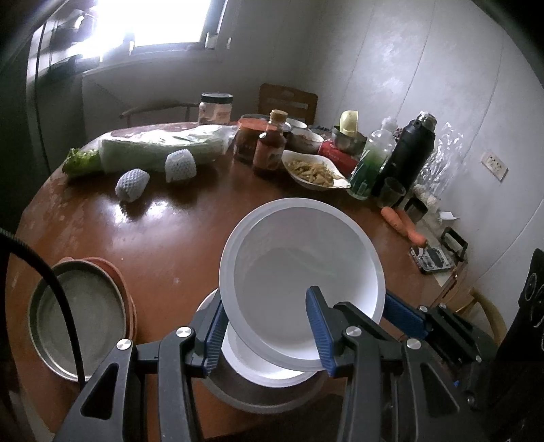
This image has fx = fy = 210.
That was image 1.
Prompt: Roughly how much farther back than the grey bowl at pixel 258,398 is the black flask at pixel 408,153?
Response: around 11.0 inches

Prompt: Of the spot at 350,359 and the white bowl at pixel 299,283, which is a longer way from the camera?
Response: the white bowl at pixel 299,283

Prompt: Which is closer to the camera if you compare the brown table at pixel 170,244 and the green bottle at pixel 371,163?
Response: the brown table

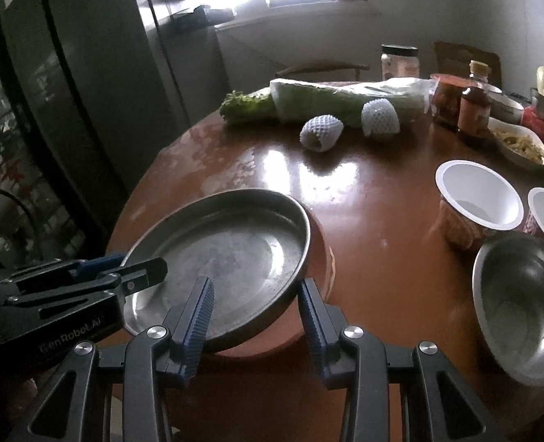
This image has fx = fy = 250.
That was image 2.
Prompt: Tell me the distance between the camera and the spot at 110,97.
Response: around 30.5 inches

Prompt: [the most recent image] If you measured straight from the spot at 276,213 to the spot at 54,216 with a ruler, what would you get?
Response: around 69.7 inches

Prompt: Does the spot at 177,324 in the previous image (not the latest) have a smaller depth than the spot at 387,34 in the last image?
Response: yes

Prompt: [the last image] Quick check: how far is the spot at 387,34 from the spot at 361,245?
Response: around 53.1 inches

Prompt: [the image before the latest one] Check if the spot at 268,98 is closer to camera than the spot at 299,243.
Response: no

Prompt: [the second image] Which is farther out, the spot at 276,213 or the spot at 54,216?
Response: the spot at 54,216

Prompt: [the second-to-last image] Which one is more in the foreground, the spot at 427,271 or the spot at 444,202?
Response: the spot at 427,271

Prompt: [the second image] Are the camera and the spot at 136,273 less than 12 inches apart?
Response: yes

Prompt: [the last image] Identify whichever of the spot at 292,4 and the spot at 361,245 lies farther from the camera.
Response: the spot at 292,4

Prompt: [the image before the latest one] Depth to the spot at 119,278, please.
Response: around 7.2 inches

